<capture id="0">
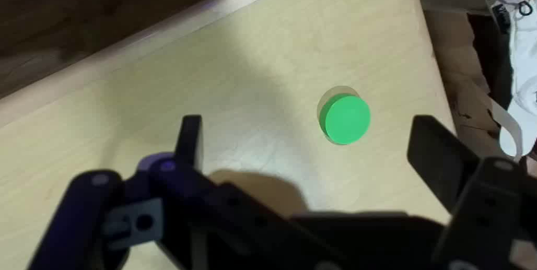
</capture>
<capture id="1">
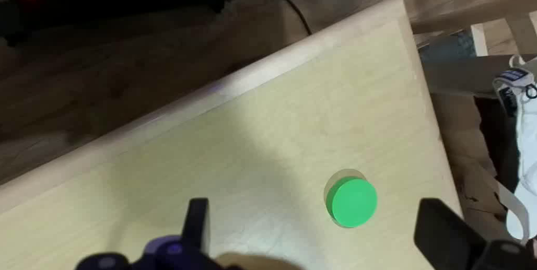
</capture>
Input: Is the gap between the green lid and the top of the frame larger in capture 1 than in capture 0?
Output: yes
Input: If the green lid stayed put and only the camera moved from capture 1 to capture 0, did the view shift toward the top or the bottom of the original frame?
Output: the bottom
